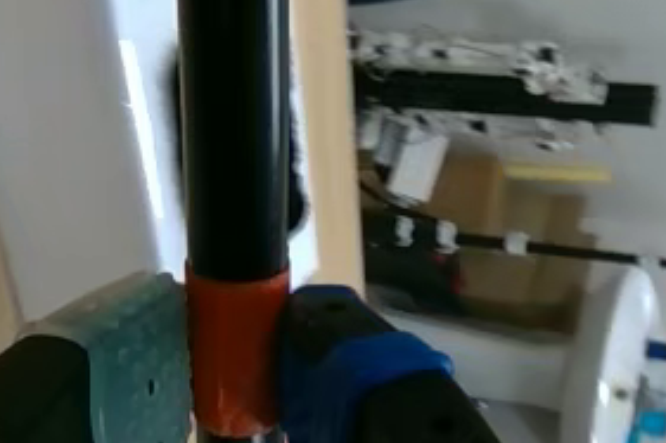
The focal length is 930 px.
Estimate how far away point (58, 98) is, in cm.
30.2
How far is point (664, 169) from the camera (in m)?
2.280
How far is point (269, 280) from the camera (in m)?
0.107
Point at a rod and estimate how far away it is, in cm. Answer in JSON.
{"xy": [233, 58], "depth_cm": 9.5}
